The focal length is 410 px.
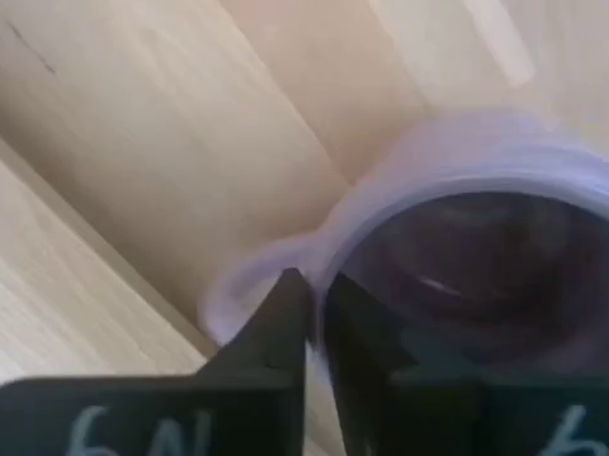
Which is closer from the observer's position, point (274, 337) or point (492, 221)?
point (274, 337)

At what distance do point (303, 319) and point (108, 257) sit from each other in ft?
0.346

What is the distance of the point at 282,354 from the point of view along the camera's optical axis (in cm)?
6.3

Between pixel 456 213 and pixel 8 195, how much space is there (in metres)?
0.164

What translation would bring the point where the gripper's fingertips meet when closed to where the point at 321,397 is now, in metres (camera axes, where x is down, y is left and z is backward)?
(0.066, -0.005, -0.096)

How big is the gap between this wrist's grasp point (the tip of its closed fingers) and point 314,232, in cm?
7.7

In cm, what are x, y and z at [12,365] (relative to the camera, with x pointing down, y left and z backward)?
(5.5, 11.7, -15.6)

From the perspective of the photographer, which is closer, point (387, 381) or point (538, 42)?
point (387, 381)

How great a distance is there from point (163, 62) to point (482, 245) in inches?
5.66

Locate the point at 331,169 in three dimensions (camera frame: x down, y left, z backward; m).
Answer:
(-0.025, -0.011, -0.180)

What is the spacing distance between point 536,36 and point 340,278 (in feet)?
0.472

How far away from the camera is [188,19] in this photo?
15.7 cm

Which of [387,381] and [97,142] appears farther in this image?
[97,142]

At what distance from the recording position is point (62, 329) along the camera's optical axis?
15.4cm

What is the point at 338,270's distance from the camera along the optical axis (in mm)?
95

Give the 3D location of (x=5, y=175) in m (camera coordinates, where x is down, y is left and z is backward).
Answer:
(-0.018, 0.105, -0.136)

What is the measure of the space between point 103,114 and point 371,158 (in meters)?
0.114

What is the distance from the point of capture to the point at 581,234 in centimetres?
14.5

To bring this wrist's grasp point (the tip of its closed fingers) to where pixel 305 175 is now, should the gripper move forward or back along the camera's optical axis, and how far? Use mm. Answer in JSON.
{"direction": "forward", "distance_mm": 70}

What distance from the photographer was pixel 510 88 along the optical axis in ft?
0.583

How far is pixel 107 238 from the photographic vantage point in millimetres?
178

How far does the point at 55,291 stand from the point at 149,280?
0.138 ft

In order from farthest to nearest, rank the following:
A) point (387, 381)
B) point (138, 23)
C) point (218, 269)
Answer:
point (218, 269) → point (138, 23) → point (387, 381)

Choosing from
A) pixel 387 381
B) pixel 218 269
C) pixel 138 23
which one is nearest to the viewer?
pixel 387 381

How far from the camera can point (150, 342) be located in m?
0.161

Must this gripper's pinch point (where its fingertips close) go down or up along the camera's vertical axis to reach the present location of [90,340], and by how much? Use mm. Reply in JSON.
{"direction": "down", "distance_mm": 26}

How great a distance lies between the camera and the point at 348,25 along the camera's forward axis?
0.164 metres
